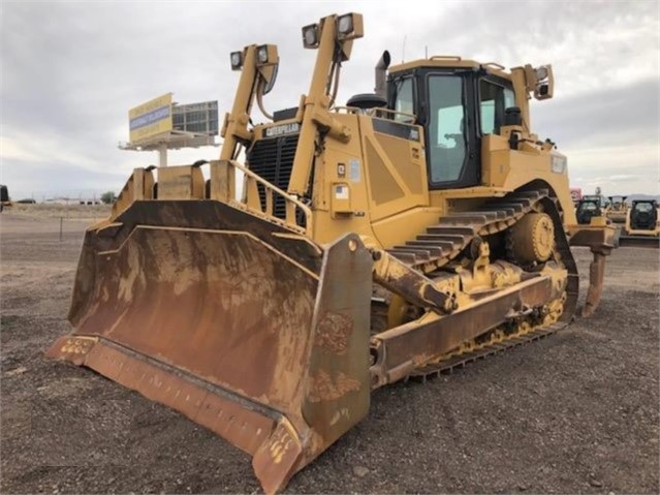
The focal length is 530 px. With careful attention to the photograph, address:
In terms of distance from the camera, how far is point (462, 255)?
5.54 metres

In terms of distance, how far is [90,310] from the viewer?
5266 millimetres

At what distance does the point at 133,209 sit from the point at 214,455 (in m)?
2.17

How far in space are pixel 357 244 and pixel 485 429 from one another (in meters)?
1.68

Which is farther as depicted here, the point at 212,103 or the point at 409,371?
the point at 212,103

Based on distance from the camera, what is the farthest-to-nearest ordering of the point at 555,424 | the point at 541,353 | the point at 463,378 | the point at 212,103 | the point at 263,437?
1. the point at 212,103
2. the point at 541,353
3. the point at 463,378
4. the point at 555,424
5. the point at 263,437

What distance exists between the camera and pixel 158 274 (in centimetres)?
470

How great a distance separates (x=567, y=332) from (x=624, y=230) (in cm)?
1760

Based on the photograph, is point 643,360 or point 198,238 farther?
point 643,360

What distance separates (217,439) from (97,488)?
774mm

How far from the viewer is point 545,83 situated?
22.0 ft

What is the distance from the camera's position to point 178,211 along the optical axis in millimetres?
4016

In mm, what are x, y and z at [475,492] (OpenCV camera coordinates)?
(821, 1380, 3004)

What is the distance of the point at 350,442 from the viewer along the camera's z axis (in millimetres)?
3537

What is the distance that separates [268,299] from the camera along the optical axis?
3.82 m

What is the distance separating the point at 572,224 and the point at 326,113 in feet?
15.9

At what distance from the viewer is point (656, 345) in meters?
6.04

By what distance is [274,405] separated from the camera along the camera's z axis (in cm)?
336

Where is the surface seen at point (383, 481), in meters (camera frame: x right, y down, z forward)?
(0.31, 1.36, 3.11)

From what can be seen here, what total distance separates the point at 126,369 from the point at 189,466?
4.90 feet

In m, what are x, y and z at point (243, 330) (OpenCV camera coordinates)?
(-0.64, 0.61, 3.95)

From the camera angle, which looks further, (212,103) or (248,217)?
(212,103)

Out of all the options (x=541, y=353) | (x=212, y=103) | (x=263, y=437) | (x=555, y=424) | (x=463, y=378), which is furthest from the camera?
(x=212, y=103)
